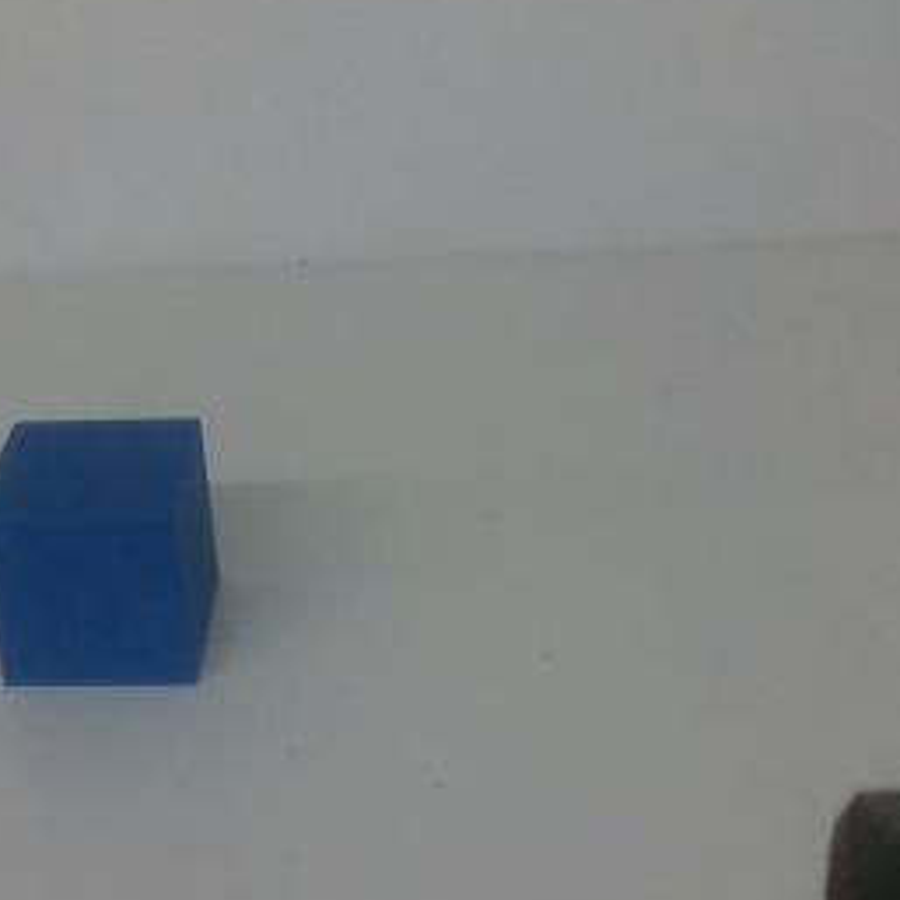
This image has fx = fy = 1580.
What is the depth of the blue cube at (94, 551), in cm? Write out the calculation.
Physical size ≈ 6.6 cm
Opposite edges: (94, 421), (94, 684)
Size in the image = 684 - 421 = 263 px
Depth = focal length × physical size / size in the image = 1580 × 6.6 / 263 = 39.7 cm
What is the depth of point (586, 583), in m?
0.42
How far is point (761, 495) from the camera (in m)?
0.46
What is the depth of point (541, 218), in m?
0.62
